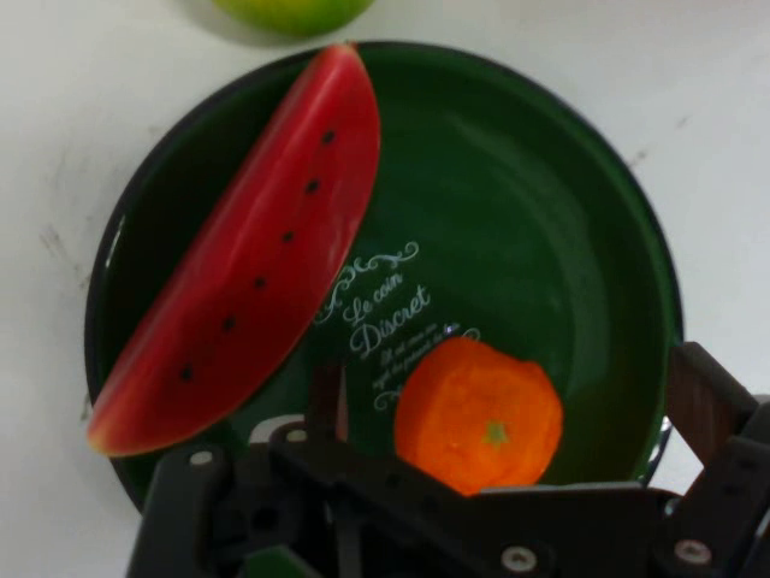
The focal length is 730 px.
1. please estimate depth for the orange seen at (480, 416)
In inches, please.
10 in.
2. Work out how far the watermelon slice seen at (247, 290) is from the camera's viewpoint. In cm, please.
25 cm.
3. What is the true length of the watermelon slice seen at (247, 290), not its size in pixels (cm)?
14 cm.
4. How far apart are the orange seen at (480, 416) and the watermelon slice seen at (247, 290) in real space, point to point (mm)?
90 mm.
